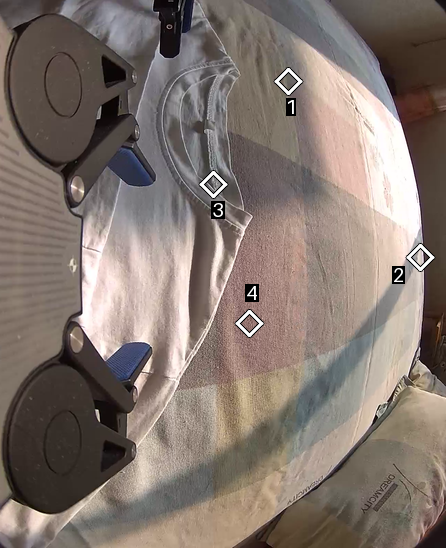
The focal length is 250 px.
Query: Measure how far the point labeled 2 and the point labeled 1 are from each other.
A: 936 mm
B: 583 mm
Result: A
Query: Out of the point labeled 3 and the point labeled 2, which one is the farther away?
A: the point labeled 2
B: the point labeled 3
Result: A
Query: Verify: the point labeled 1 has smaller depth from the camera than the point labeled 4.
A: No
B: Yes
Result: A
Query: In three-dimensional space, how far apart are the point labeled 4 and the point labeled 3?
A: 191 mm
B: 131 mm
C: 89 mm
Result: B
